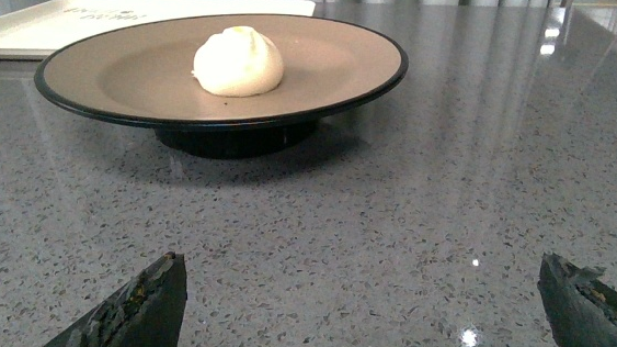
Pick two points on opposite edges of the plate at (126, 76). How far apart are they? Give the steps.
True size ≈ 20.8 cm
Edges: (36, 83), (407, 62)
Size in pixels = √((407 - 36)² + (83 - 62)²) = 372 px
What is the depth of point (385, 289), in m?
0.17
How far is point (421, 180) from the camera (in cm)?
23.8
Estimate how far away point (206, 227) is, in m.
0.20
